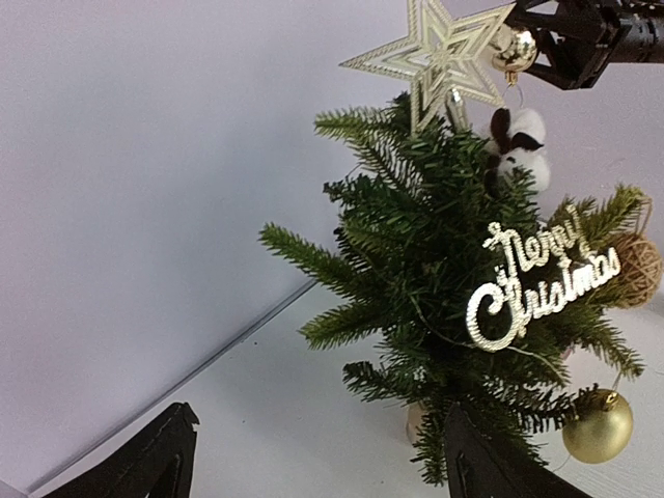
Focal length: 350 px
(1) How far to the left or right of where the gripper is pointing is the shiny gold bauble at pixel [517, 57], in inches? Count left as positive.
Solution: -6.6
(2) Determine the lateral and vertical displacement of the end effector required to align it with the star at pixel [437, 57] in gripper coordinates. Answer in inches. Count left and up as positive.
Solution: -2.2, 4.1
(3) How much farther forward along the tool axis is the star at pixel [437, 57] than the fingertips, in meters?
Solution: 0.113
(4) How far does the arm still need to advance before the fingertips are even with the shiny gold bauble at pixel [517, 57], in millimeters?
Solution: 230
